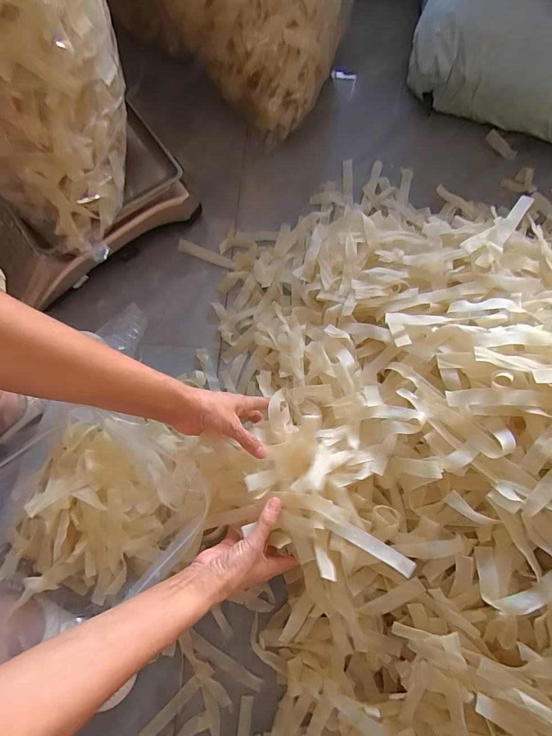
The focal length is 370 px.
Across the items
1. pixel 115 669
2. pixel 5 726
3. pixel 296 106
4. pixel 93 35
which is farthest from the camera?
pixel 296 106

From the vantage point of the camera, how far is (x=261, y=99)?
2.123 feet

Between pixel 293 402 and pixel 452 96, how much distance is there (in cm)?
58.9

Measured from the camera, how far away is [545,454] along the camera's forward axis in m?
0.358

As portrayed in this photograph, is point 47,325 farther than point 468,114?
No

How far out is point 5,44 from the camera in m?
0.373

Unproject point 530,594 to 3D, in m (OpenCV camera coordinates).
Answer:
(0.252, 0.228, 0.349)

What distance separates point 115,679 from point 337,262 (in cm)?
55.3

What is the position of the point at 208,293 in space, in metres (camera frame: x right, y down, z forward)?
(-0.116, -0.120, 0.649)

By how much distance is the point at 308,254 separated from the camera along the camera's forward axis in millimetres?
598

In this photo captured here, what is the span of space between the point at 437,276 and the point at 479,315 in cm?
8.3

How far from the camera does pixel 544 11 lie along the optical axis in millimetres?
587

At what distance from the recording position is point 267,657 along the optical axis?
1.525 feet

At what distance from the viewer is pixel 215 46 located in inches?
25.21

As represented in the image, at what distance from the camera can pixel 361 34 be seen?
2.522 ft

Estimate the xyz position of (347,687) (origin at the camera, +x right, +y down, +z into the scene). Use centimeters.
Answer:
(8.7, 39.6, 41.9)

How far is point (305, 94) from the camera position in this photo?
25.31 inches

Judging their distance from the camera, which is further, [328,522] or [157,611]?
[328,522]

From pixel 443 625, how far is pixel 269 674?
0.261 metres

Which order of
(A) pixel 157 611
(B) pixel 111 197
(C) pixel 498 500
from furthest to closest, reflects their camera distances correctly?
1. (B) pixel 111 197
2. (C) pixel 498 500
3. (A) pixel 157 611

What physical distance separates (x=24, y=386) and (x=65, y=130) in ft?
1.034

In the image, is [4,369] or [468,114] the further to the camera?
[468,114]

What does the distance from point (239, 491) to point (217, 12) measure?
2.189 ft
